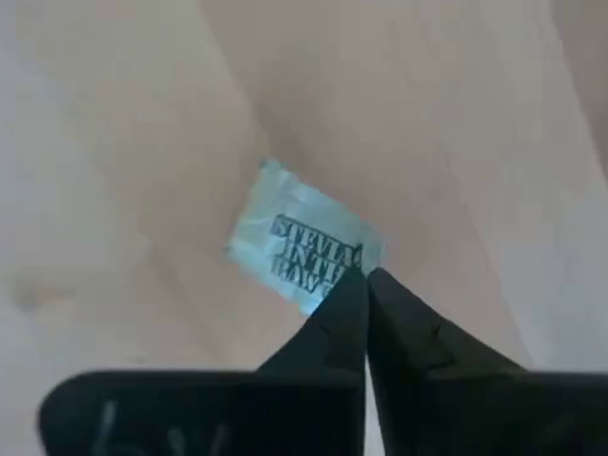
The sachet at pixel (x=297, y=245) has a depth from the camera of 13cm.
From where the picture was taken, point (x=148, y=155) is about 12cm away.
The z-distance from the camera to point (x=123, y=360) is 13cm.
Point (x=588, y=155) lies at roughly 13cm from the camera.
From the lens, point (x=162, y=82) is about 12cm away.
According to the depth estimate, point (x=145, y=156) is 12cm from the camera.
